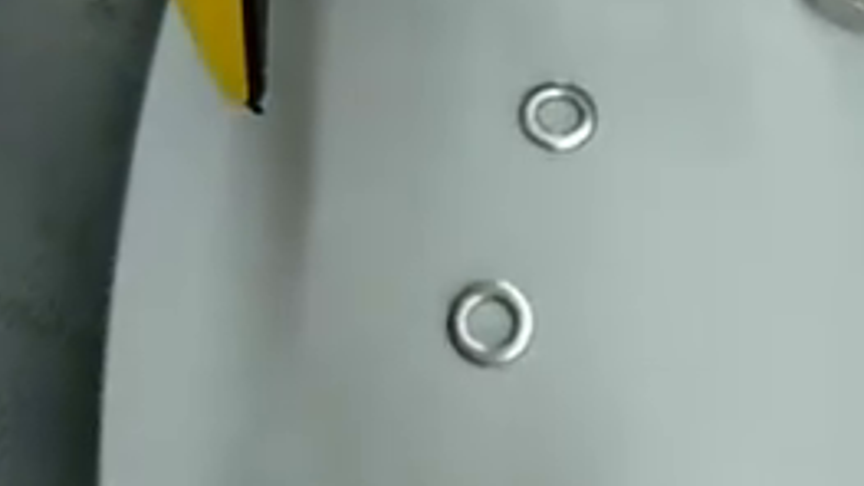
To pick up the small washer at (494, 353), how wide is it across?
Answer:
~19 mm
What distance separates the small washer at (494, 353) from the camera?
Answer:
~156 mm
